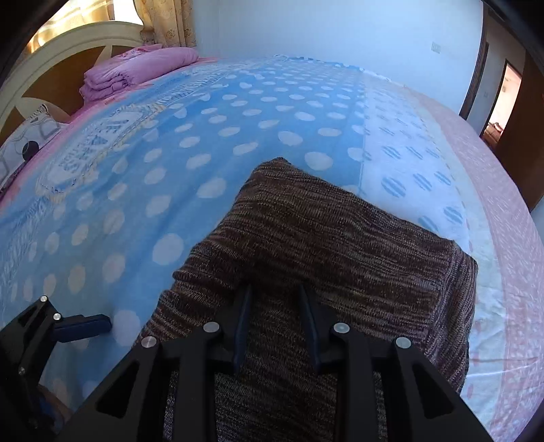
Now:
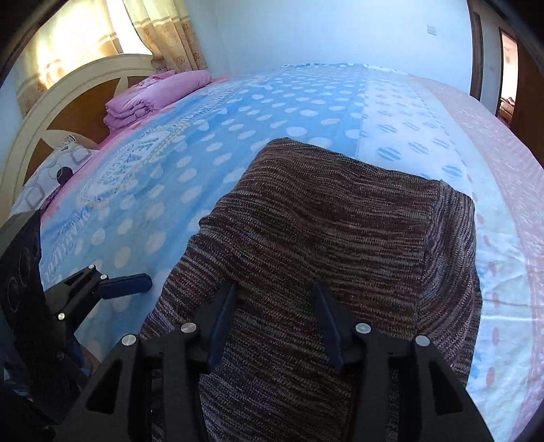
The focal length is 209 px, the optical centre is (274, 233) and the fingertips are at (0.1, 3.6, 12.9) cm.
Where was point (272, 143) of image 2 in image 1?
[266, 168]
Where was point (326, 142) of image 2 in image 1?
[326, 160]
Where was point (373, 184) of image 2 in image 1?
[385, 238]
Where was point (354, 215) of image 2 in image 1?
[361, 279]
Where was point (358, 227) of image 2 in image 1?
[363, 294]
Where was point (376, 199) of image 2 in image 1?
[387, 259]
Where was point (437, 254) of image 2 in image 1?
[438, 327]
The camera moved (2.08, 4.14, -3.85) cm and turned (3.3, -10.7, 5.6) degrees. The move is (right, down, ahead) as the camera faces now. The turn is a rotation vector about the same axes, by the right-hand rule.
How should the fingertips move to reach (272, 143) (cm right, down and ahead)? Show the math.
In image 1: (266, 168)
Lens distortion: small
Without the rotation = (266, 168) rotated by (-3.3, 10.7, -5.6) degrees = (299, 180)
Shift in y = 180 - 143 = 37 px
Pixels from centre = 180 - 233 = -53 px
Depth = (focal length * move down - pixels from centre * move ahead) / shift = (209 * 4.14 - (-53) * (-3.85)) / 37 = (865.26 - 204.05) / 37 = 661.21 / 37 = 17.9 cm
Right of the camera ≈ -0.2 cm
Down from the camera ≈ -8.3 cm
From the fingertips = (right, down, depth) - fingertips = (-0.2, -8.3, 17.9) - (0.1, 3.6, 12.9) = (-0.3, -11.9, 5.0) cm
Between the fingers? no
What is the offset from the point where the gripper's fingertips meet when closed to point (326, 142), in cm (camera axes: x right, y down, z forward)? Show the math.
In image 1: (326, 160)
Lens distortion: too large to triangulate
Estimated depth ≈ 24.0 cm
Right of the camera ≈ 6.6 cm
Down from the camera ≈ -11.5 cm
From the fingertips = (right, down, depth) - fingertips = (6.6, -11.5, 24.0) - (0.1, 3.6, 12.9) = (6.5, -15.1, 11.1) cm
Between the fingers? no
